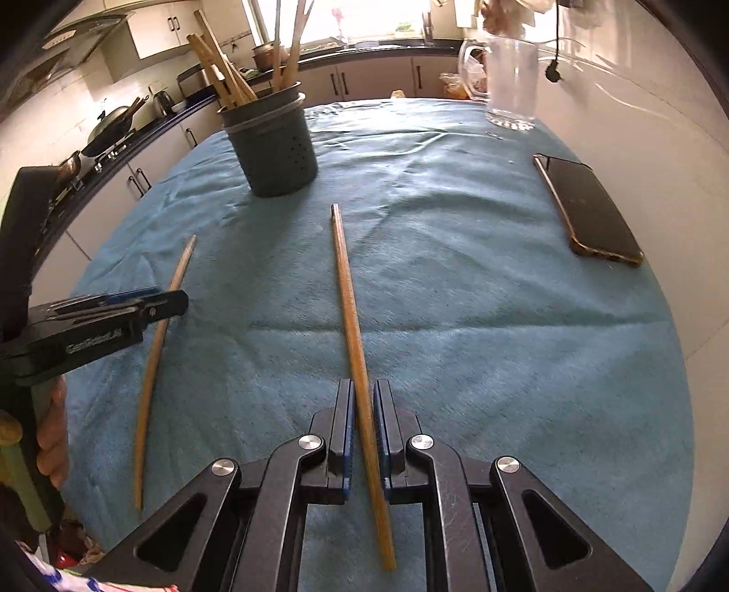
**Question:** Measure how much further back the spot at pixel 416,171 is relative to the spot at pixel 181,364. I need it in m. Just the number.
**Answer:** 0.081

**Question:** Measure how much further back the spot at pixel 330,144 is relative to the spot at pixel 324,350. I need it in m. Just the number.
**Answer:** 0.157

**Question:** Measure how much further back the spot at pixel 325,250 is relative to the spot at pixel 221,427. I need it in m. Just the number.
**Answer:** 0.065

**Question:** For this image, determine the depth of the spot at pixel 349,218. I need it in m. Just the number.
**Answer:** 0.212

